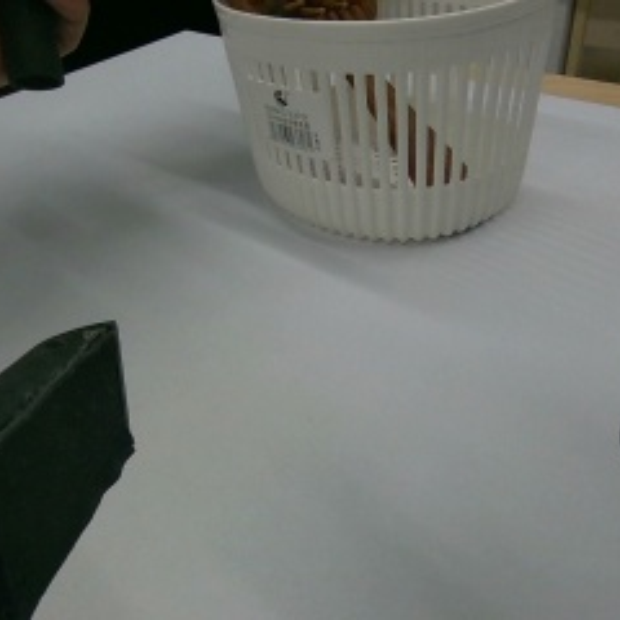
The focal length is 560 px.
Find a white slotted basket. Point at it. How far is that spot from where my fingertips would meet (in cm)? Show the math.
Where the fingertips would meet: pixel (368, 342), depth ≈ 11.2 cm
White slotted basket: pixel (388, 102), depth ≈ 22.7 cm
Forward = object depth - fingertip depth = 22.7 - 11.2 = 11.5 cm
Right of the fingertips ≈ 1.7 cm
Down from the fingertips ≈ -9.1 cm
Total distance = √(forward² + right² + down²) = √(11.5² + 1.7² + (-9.1)²) = 14.8 cm
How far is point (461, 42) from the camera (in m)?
0.207
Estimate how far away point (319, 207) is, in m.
0.270
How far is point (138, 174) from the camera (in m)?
0.357
